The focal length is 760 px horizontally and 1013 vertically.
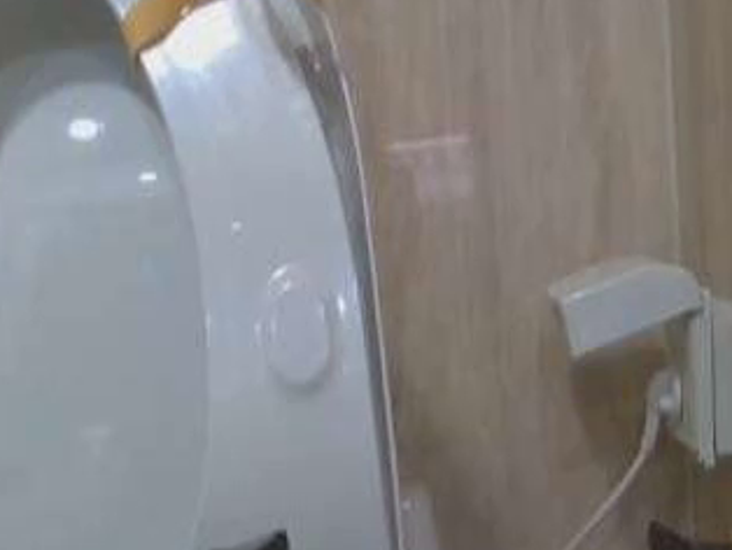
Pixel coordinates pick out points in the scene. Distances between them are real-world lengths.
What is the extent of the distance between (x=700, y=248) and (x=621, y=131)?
0.349 ft

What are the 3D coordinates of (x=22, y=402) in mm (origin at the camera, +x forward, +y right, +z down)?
(411, -178, 50)

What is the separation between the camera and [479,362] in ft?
2.164

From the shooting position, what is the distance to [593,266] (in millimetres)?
646

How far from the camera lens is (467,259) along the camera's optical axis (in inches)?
26.28

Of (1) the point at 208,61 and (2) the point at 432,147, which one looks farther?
(2) the point at 432,147

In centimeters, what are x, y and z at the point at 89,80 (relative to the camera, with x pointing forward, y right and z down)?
(41.8, -14.4, -7.6)

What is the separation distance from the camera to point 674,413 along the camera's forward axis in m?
0.602

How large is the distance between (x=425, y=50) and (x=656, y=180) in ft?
0.722

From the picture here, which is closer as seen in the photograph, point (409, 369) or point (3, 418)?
point (3, 418)

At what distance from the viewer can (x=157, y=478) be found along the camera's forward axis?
402 mm

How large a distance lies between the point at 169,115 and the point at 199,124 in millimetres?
15

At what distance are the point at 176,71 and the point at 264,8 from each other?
48mm

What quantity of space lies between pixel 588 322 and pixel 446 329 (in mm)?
149

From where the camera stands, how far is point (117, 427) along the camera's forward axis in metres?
0.407

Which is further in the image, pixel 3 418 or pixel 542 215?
pixel 542 215

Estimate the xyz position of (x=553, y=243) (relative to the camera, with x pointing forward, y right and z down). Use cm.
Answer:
(65.9, 16.7, -2.1)

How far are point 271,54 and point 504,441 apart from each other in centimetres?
37.2

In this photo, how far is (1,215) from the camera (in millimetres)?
418

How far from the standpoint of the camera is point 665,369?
60.9 centimetres

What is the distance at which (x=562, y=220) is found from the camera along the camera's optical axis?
2.167ft
